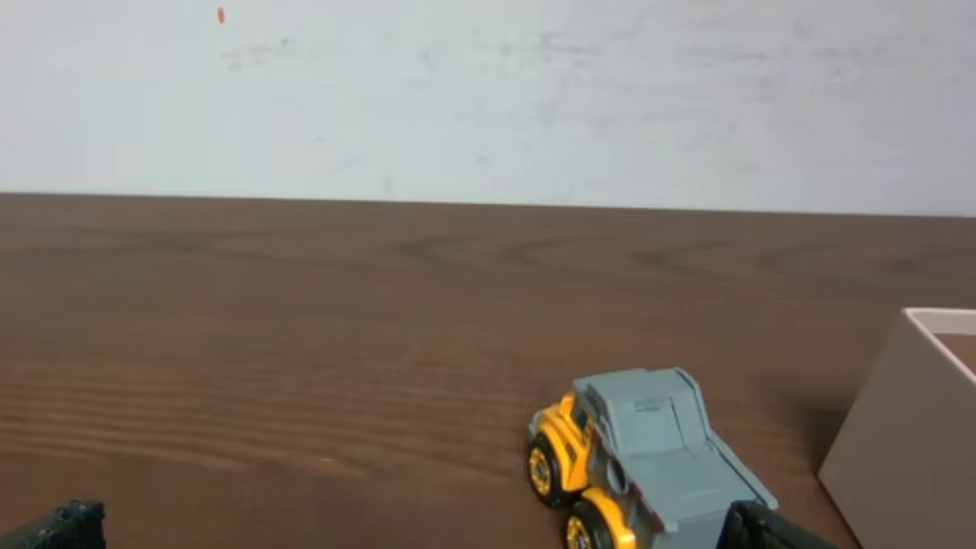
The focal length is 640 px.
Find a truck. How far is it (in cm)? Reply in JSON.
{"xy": [630, 465], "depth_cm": 24.7}
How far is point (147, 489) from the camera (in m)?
0.321
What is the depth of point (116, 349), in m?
0.421
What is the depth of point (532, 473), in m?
0.316
